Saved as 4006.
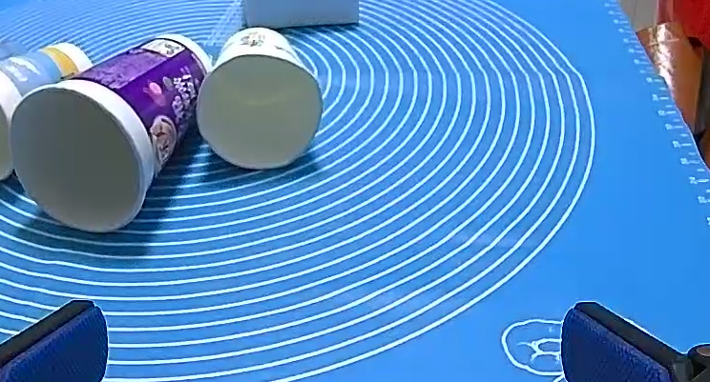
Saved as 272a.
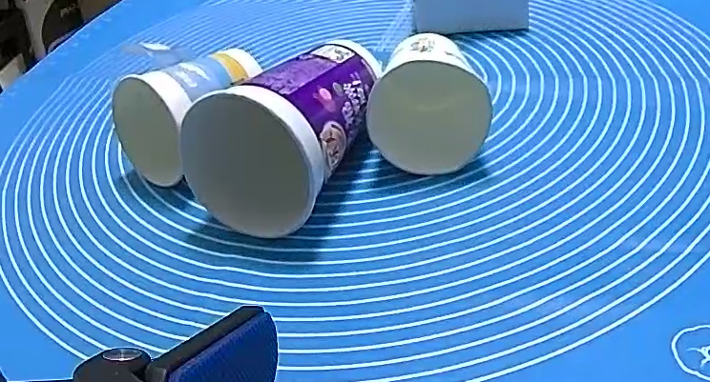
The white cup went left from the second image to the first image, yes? Yes
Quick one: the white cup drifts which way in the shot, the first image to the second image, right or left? Right
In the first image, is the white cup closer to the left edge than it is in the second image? Yes
